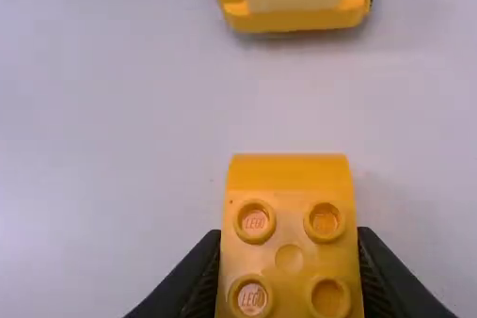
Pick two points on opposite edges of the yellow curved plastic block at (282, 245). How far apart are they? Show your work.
Actual size ~ 3.1 cm
Endpoints: (221, 245), (357, 245)
Size in the image = 357 - 221 = 136 px
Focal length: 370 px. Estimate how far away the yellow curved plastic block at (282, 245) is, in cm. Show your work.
Distance from the camera = focal length * actual size / size in the image = 370 * 3.1 / 136 = 8.4 cm
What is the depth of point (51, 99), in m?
0.146
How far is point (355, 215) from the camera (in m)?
0.089
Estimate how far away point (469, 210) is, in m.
0.110
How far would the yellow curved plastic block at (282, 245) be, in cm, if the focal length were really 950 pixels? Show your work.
Distance from the camera = focal length * actual size / size in the image = 950 * 3.1 / 136 = 21.7 cm
